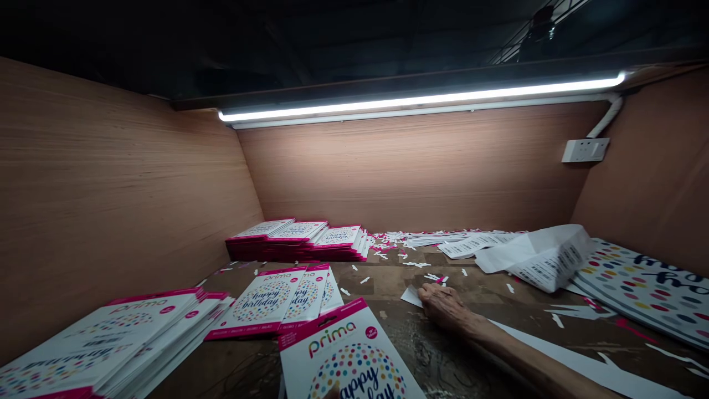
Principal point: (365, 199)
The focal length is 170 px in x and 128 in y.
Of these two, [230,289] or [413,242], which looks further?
[413,242]

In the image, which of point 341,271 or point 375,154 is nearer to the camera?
point 341,271

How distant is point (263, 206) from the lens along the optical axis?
72.6 centimetres

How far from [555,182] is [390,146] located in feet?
2.02

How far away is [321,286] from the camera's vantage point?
42.6 centimetres

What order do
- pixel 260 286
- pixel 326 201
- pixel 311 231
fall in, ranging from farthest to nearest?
pixel 326 201 > pixel 311 231 > pixel 260 286

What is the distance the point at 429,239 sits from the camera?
0.64m

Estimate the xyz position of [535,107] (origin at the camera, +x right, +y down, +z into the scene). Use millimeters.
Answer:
(518, -370, 530)

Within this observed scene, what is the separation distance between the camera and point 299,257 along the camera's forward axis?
549 millimetres

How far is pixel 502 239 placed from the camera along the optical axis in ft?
1.82

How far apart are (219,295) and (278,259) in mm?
194

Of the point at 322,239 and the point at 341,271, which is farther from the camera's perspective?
the point at 322,239

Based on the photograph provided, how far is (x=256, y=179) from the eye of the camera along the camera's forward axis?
2.214 ft

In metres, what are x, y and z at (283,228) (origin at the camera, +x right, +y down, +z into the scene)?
(-0.297, 0.143, 0.632)

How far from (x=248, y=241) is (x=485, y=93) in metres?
0.92

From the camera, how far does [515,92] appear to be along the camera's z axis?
0.49 m

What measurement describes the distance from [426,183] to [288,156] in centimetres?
52.0

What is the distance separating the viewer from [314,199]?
2.246 feet

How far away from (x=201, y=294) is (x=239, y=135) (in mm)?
625

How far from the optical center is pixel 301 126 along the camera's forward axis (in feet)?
1.94

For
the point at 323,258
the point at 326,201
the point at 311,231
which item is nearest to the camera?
the point at 323,258

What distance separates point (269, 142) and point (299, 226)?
0.42 metres

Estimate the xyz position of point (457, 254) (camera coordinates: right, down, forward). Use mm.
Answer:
(282, 226, 536)
